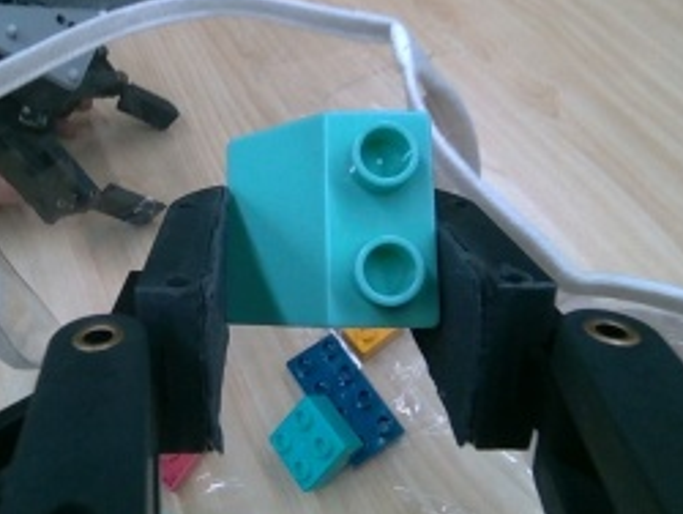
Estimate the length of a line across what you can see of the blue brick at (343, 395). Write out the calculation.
True size ~ 6.1 cm
Edge pixels: (311, 347), (380, 449)
Size in pixels = sqrt((380 - 311)**2 + (449 - 347)**2) = 123 px
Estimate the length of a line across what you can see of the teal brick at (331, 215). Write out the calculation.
True size ~ 3.0 cm
Edge pixels: (331, 113), (331, 326)
Size in pixels = 326 - 113 = 213 px
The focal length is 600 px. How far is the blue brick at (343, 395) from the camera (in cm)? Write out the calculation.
Depth = focal length * true size / size in pixels = 600 * 6.1 / 123 = 29.8 cm
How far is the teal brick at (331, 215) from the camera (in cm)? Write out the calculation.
Depth = focal length * true size / size in pixels = 600 * 3.0 / 213 = 8.5 cm
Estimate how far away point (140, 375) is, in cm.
6.2
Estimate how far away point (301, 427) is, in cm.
28.3
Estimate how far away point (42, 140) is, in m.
0.34
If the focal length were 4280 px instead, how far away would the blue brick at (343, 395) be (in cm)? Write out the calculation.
Depth = focal length * true size / size in pixels = 4280 * 6.1 / 123 = 212.3 cm
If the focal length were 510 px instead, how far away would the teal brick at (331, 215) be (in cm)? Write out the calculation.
Depth = focal length * true size / size in pixels = 510 * 3.0 / 213 = 7.2 cm
